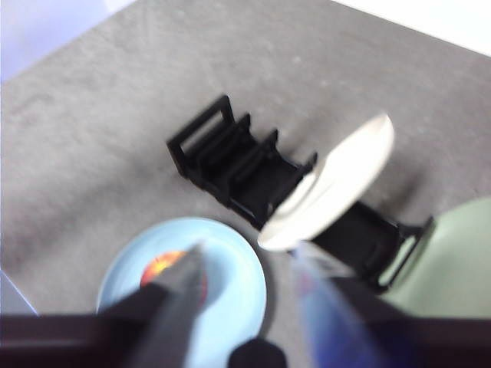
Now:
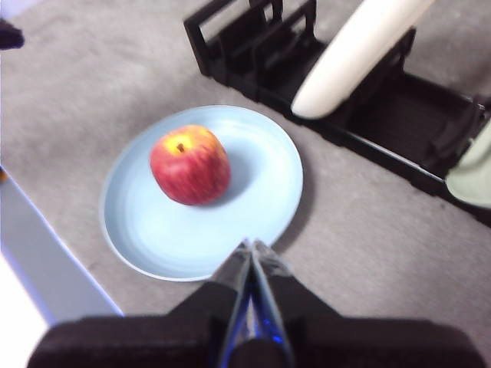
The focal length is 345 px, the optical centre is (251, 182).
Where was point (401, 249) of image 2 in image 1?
hidden
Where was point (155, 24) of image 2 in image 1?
[135, 115]
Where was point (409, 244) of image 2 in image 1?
hidden
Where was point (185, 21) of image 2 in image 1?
[168, 143]
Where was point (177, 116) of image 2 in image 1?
[160, 225]
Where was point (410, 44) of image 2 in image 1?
hidden
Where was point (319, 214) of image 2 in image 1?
[279, 321]
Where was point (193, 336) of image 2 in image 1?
on the gripper
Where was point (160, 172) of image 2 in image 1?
hidden
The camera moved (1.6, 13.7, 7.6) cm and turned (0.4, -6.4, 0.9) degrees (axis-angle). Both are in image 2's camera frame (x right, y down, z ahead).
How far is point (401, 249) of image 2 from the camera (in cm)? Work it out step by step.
Same point in image 1: hidden, so can't triangulate
Depth by eye ≈ 29.5 cm
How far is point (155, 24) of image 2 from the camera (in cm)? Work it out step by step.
Same point in image 1: (135, 115)
Lens distortion: small
Corrected for the turn = (135, 115) rotated by (-0.4, 6.4, -0.9) degrees = (176, 121)
Disparity in y = 121 − 24 = 97 px
Pixels from centre = 121 − 182 = -61 px
Depth = (focal length × move down − pixels from centre × move ahead) / disparity = (345 × 13.7 − (-61) × 7.6) / 97 = (4726.5 − (-463.6)) / 97 = 5190.1 / 97 = 53.5 cm
